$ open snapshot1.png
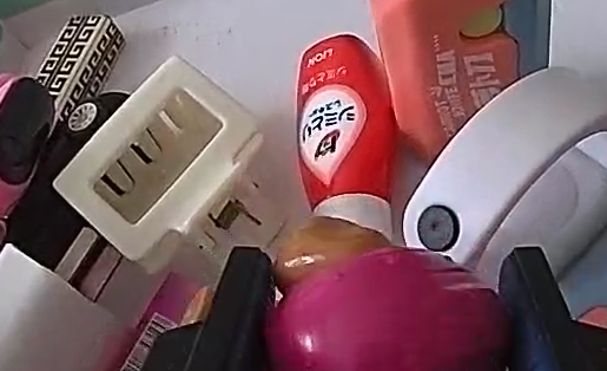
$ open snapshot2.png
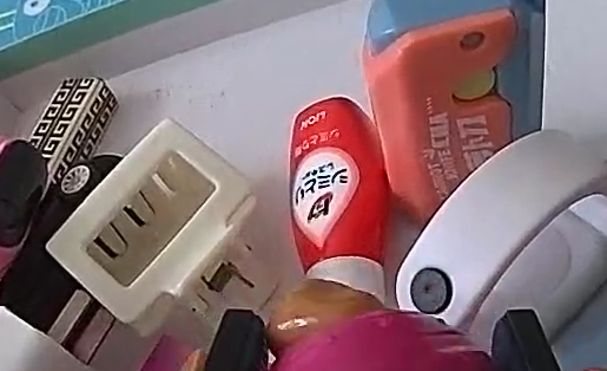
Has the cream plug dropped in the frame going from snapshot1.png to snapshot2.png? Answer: yes
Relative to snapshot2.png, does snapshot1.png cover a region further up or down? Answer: down
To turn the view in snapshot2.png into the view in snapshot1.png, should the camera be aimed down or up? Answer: down
